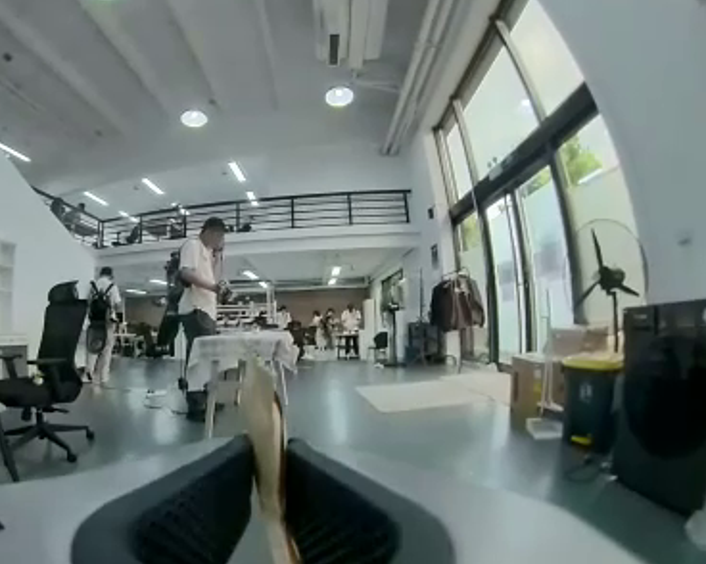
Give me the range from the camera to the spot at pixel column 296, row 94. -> 543 cm
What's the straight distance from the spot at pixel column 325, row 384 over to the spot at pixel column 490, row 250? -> 289 cm
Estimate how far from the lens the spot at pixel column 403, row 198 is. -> 620 cm
